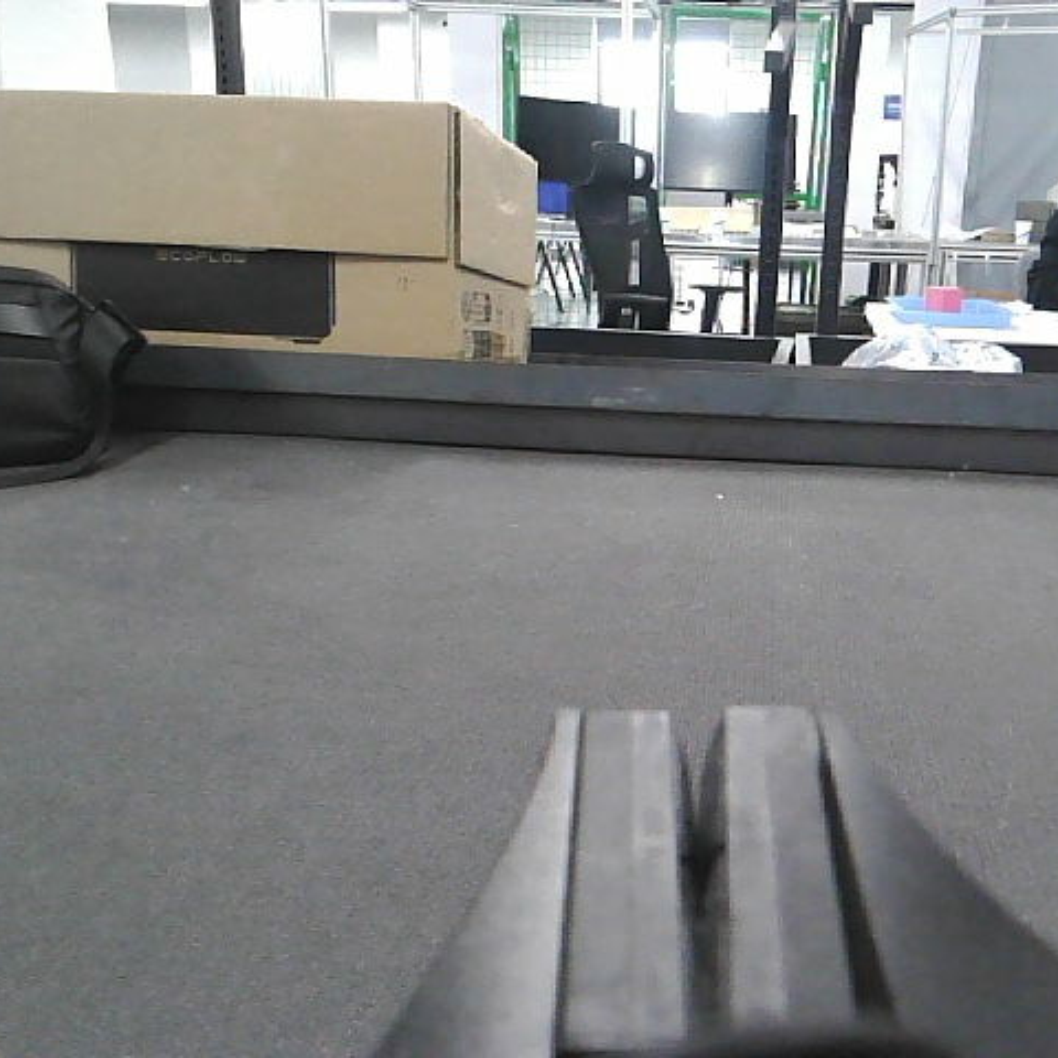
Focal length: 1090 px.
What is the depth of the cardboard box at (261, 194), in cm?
96.3
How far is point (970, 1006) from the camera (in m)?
0.07
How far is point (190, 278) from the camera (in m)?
1.00
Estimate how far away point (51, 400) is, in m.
0.84
